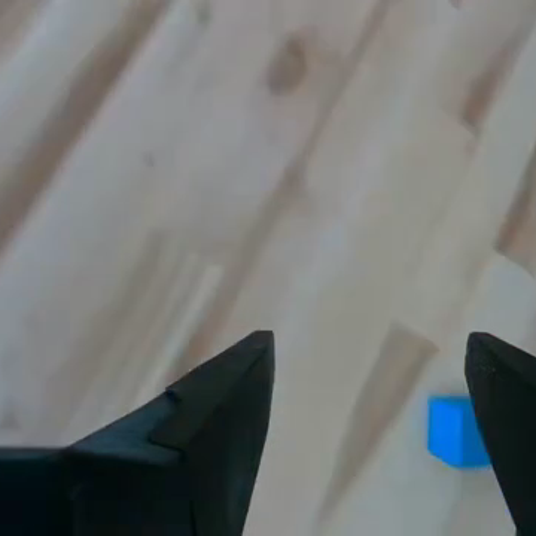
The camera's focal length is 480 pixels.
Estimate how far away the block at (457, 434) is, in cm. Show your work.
Physical span ≈ 3.6 cm
Endpoints: (456, 397), (459, 468)
Apparent span = √((459 − 456)² + (468 − 397)²) = 71 px
Depth = focal length × physical span / apparent span = 480 × 3.6 / 71 = 24.3 cm
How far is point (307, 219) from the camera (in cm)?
25.4
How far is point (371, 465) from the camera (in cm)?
26.1
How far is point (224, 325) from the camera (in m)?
0.238
